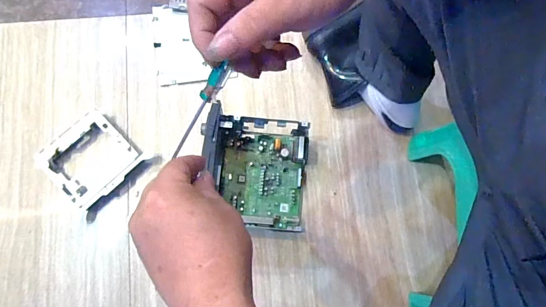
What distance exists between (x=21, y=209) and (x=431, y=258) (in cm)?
76.4

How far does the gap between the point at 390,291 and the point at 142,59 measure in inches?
25.85

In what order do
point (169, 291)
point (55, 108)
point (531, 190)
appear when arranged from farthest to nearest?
point (55, 108) → point (531, 190) → point (169, 291)

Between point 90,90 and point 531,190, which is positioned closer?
point 531,190

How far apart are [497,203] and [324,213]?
0.347 meters

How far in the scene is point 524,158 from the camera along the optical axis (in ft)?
1.128

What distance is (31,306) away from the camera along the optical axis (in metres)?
0.642

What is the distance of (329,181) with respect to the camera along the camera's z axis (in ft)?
2.264

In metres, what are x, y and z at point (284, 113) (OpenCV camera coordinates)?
(0.023, -0.079, 0.715)

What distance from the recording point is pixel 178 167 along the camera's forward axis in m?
0.263

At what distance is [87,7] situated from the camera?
0.763 metres

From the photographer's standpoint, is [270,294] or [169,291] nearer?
[169,291]

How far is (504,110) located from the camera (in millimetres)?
356

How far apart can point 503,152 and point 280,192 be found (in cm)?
38.4

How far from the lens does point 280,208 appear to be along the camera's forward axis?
662mm

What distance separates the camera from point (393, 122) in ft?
2.195

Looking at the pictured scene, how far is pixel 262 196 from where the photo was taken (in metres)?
0.666

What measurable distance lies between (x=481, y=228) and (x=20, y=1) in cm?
92.7

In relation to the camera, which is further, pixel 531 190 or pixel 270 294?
pixel 270 294

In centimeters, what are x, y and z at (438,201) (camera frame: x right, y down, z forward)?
(31.4, 9.1, 68.2)

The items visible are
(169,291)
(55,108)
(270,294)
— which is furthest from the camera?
(55,108)

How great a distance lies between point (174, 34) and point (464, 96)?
0.577m

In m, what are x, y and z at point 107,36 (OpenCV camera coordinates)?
(-0.345, -0.244, 0.750)
